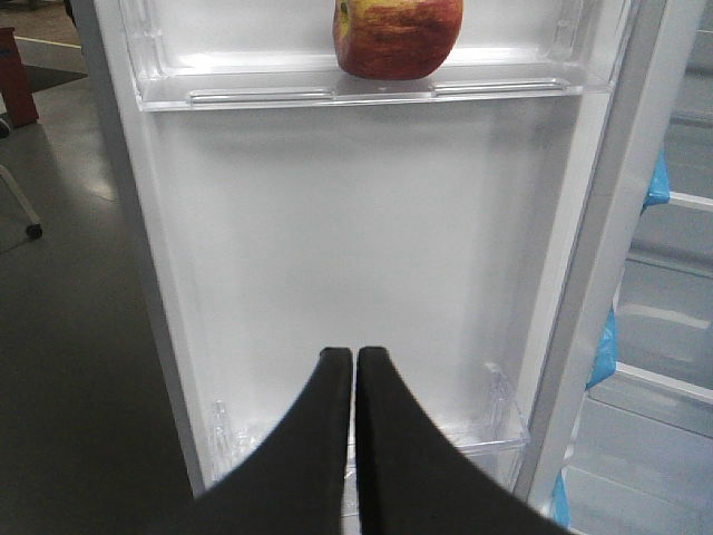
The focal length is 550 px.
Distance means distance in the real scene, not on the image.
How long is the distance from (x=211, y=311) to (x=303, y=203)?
116mm

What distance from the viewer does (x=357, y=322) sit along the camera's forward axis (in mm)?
457

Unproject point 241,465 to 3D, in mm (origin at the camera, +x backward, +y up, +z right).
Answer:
(-72, -28, -16)

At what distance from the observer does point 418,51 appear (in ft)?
0.967

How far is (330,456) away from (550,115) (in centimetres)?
34.1

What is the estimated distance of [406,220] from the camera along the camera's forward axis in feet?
1.341

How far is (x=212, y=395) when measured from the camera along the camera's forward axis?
459 mm

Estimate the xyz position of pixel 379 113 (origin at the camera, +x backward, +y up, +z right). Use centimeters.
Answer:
(-36.2, 9.0, 1.3)

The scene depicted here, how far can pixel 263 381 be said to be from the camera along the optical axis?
1.551 ft

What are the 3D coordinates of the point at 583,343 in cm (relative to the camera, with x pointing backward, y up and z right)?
(-45.4, -7.7, 18.3)

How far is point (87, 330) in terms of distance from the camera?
159.6 centimetres

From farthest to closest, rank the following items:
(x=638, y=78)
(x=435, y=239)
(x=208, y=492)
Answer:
(x=435, y=239)
(x=638, y=78)
(x=208, y=492)

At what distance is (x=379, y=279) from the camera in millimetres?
435

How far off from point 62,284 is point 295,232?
1651 mm

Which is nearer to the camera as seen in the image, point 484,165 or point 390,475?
point 390,475

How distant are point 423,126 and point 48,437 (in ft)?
4.364

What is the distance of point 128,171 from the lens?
0.339 m

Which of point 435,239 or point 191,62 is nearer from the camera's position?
point 191,62

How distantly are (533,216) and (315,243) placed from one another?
16.2cm

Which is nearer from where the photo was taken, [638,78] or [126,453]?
[638,78]

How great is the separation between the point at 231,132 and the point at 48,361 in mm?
1432

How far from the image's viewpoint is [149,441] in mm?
1292

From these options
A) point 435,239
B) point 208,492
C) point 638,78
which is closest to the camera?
point 208,492
